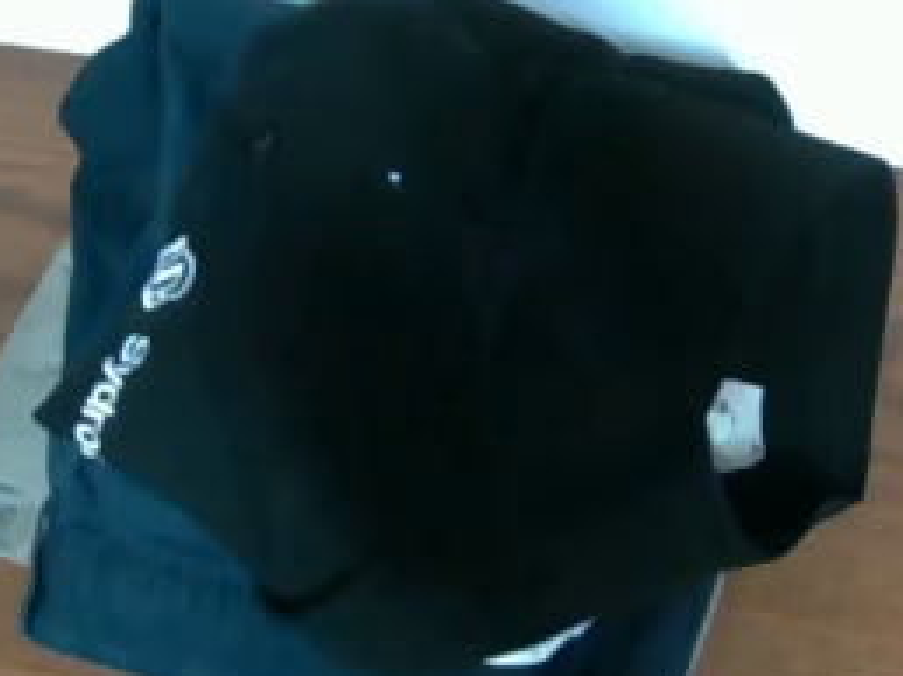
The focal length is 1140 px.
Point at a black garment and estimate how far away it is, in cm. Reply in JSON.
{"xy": [523, 232], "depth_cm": 35.0}
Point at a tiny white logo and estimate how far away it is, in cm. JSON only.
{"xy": [173, 267], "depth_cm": 33.6}
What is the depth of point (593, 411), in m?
0.336
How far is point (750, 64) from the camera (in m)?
0.468
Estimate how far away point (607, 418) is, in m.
0.336
